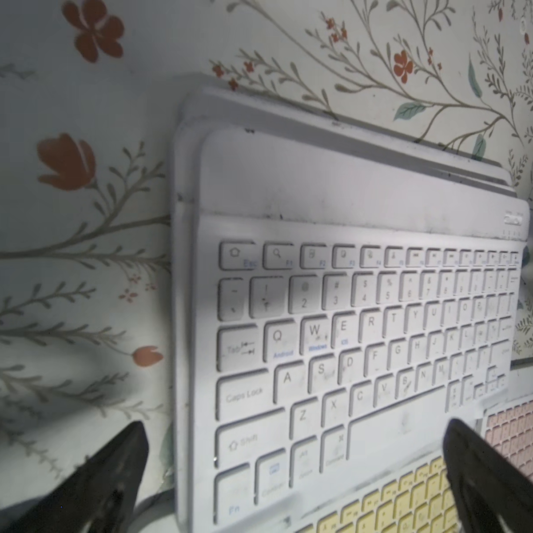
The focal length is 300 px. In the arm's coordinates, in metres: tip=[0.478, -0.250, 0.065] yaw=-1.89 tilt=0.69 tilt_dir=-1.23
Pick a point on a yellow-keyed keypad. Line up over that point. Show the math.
Yellow-keyed keypad: at (411, 506)
Going straight down, the gripper lands at: (258, 401)
Offset right in the picture ~ 0.124 m
Offset up in the picture ~ -0.112 m
Picture right, in the arm's axes = (cos(yaw), sin(yaw)) = (cos(-1.89), sin(-1.89)) = (-0.314, -0.949)
Picture up, in the arm's axes = (-sin(yaw), cos(yaw)) = (0.949, -0.314)
Move = offset right * picture right + offset up * picture up = 0.124 * (-0.314, -0.949) + (-0.112) * (0.949, -0.314) = (-0.145, -0.083) m
Goal = tip + move = (0.478, -0.250) + (-0.145, -0.083) = (0.333, -0.333) m
Distance to move = sqrt((-0.145)**2 + (-0.083)**2) = 0.167 m
Already lined up (within 0.02 m)? 0.167 >= 0.02, so no
